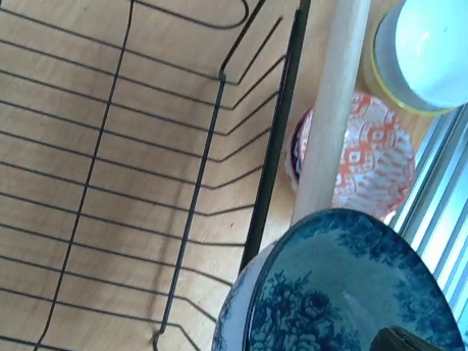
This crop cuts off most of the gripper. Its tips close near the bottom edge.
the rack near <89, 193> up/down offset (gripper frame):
82 mm down
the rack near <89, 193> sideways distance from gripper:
88 mm to the left
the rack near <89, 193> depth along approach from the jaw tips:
270 mm
